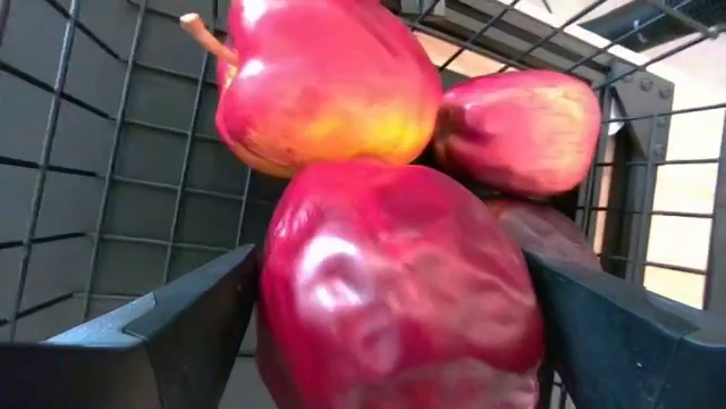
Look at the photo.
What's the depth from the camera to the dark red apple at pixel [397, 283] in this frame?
approximately 7.6 cm
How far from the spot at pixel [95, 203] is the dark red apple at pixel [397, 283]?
approximately 14.5 cm
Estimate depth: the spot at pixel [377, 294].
approximately 7.6 cm
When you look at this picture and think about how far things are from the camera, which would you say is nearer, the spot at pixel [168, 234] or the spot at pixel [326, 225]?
the spot at pixel [326, 225]
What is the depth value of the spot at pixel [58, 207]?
approximately 15.1 cm
